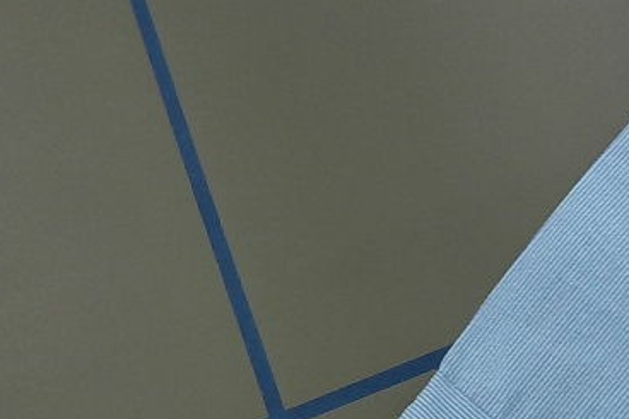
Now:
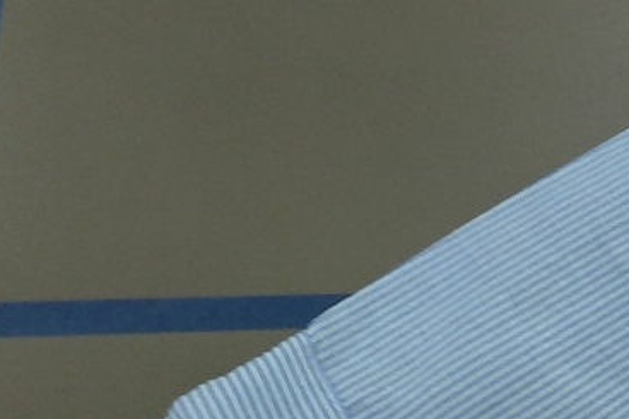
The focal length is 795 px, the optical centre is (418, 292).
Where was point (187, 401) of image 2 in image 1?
[401, 418]
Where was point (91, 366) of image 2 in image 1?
[355, 417]
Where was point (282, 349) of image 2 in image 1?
[432, 382]
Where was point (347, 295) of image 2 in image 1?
[450, 345]
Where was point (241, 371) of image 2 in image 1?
[418, 398]
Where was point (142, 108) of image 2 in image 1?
[323, 289]
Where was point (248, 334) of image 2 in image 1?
[413, 380]
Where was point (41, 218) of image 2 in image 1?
[304, 359]
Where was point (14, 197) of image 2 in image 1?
[288, 354]
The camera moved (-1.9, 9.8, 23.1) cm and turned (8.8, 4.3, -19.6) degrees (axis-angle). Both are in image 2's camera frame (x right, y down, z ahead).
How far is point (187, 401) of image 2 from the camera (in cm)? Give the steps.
Match in image 1: (401, 418)
Lens distortion: small
Without the rotation = (401, 418) rotated by (-8.8, -4.3, 19.6) degrees = (276, 522)
Shift in y = 522 − 401 = 121 px
Pixels from centre = 522 − 292 = 230 px
Depth = (focal length × move down − pixels from centre × move ahead) / shift = (795 × 9.8 − 230 × 23.1) / 121 = (7791 − 5313) / 121 = 2478 / 121 = 20.5 cm
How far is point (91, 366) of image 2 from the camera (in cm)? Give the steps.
Match in image 1: (355, 417)
Lens distortion: small
Without the rotation = (355, 417) rotated by (-8.8, -4.3, 19.6) degrees = (231, 505)
Shift in x = 231 − 91 = 140 px
Pixels from centre = 231 − 418 = -187 px
Depth = (focal length × move right − pixels from centre × move ahead) / shift = (795 × (-1.9) − (-187) × 23.1) / 140 = (-1510.5 − (-4319.7)) / 140 = 2809.2 / 140 = 20.1 cm
